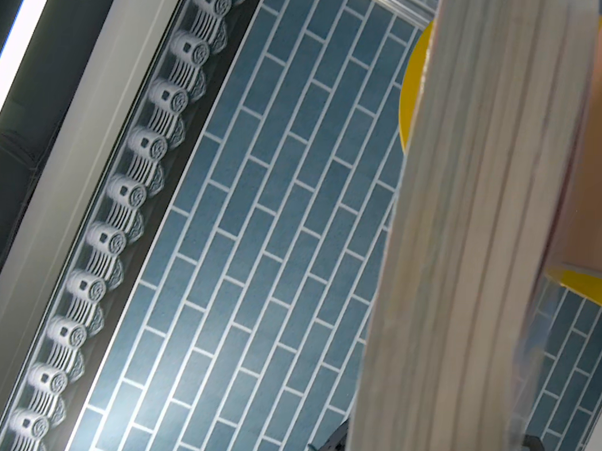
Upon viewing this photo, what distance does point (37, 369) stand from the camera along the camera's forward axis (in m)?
0.735

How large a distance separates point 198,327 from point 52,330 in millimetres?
217

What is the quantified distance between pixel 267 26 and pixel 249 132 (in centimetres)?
16.0

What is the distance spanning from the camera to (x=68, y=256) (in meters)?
0.733

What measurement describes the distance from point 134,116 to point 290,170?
0.243 metres

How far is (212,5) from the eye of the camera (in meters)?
0.708

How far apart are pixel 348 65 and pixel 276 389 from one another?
1.741ft

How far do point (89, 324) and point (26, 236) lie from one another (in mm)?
155

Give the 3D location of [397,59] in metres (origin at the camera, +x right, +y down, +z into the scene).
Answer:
(0.171, -0.262, 0.676)

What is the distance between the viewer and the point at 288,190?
689 millimetres

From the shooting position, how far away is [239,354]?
693mm

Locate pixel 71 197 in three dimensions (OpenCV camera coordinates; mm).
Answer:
(-335, -33, 734)

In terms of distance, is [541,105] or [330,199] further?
[330,199]

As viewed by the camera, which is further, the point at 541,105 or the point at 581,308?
the point at 581,308

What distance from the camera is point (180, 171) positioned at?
71.0 centimetres

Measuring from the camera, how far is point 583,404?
60.0 centimetres

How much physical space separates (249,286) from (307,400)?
21.2 centimetres

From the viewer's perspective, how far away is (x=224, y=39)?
70.6 cm

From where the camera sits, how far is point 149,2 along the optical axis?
72.3 cm

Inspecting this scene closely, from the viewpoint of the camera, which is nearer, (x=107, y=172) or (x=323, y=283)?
(x=323, y=283)

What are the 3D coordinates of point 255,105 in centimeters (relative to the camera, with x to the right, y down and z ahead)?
(-6.1, -17.6, 69.9)
